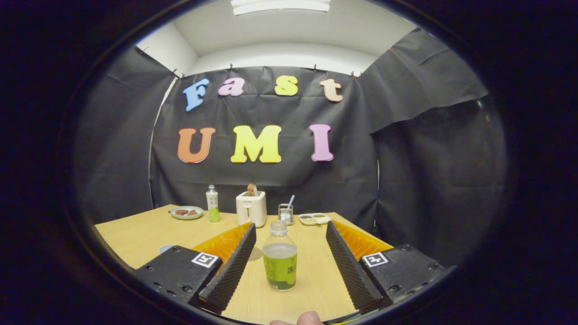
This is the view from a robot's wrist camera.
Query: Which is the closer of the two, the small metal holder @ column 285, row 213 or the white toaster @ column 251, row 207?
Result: the white toaster
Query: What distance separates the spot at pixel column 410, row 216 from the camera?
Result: approx. 54.5 cm
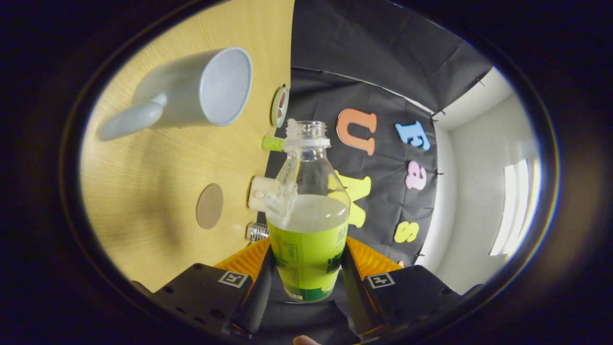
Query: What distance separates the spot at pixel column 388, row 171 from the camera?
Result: approx. 92.1 cm
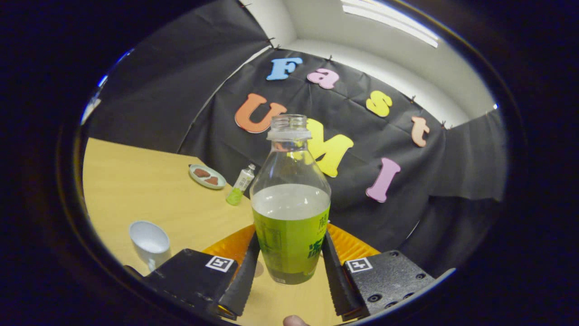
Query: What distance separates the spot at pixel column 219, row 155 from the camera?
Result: approx. 82.9 cm
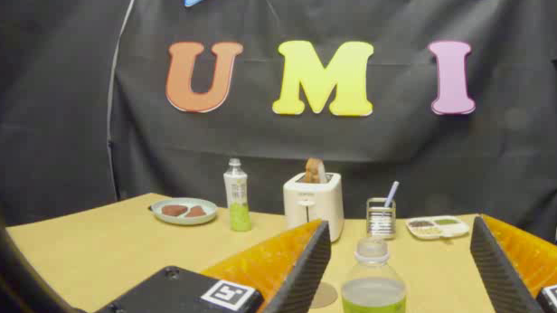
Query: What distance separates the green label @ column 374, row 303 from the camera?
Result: approx. 22.6 cm
